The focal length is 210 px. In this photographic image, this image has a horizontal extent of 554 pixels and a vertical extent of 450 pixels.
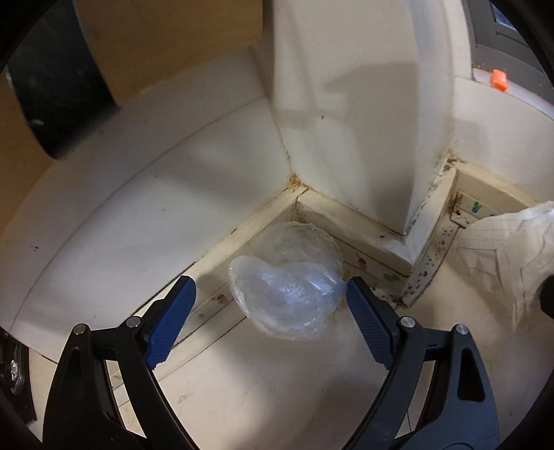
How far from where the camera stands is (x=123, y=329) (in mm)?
64

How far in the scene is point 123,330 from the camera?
0.208 feet
